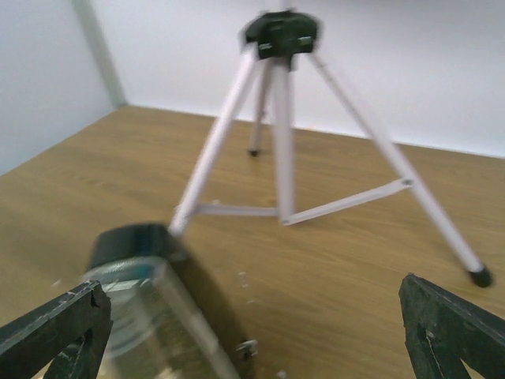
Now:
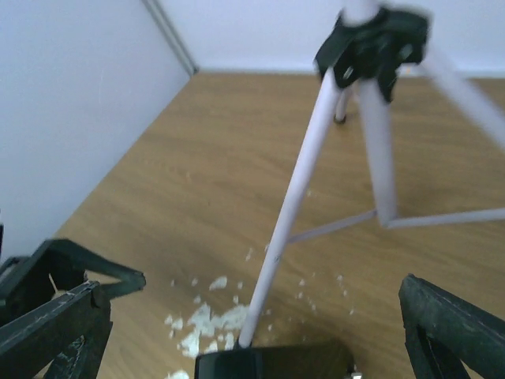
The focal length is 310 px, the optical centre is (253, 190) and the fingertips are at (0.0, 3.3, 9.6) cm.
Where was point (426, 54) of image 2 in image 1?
[317, 48]
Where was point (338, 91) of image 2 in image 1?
[258, 61]
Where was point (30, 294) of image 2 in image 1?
out of view
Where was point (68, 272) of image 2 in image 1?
out of view
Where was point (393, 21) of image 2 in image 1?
[297, 17]
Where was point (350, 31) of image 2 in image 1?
[269, 16]
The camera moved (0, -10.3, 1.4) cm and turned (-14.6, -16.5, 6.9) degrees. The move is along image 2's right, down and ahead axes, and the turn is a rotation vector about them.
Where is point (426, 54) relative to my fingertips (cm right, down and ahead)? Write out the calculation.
Match in image 1: (317, 48)
Lens distortion: small
Without the rotation = (317, 48) rotated by (14.6, 16.5, -6.9) degrees = (413, -104)
Parallax in y = -104 − 54 = -158 px
Pixels from centre = -104 − 190 = -294 px
Depth = (focal length × move down − pixels from centre × move ahead) ÷ parallax = (310 × (-10.3) − (-294) × 1.4) ÷ (-158) = (-3193 − (-411.6)) ÷ (-158) = -2781.4 ÷ (-158) = 17.6 cm
Right of the camera = (x − centre x) × depth ÷ focal length = (426 − 253) × 17.6 ÷ 310 = 9.8 cm
Down from the camera = (y − centre y) × depth ÷ focal length = (54 − 190) × 17.6 ÷ 310 = -7.7 cm
Offset = (right, down, depth) − fingertips = (9.8, -7.7, 17.6) − (0.0, 3.3, 9.6) = (9.8, -11.0, 8.0) cm
Would closing now pinch that exact spot? no
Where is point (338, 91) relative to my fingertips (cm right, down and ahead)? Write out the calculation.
Match in image 1: (258, 61)
Lens distortion: small
Without the rotation = (258, 61) rotated by (14.6, 16.5, -6.9) degrees = (334, -60)
Parallax in y = -60 − 91 = -151 px
Pixels from centre = -60 − 190 = -250 px
Depth = (focal length × move down − pixels from centre × move ahead) ÷ parallax = (310 × (-10.3) − (-250) × 1.4) ÷ (-151) = (-3193 − (-350)) ÷ (-151) = -2843 ÷ (-151) = 18.8 cm
Right of the camera = (x − centre x) × depth ÷ focal length = (338 − 253) × 18.8 ÷ 310 = 5.2 cm
Down from the camera = (y − centre y) × depth ÷ focal length = (91 − 190) × 18.8 ÷ 310 = -6.0 cm
Offset = (right, down, depth) − fingertips = (5.2, -6.0, 18.8) − (0.0, 3.3, 9.6) = (5.2, -9.3, 9.2) cm
Would closing now pinch that exact spot? no
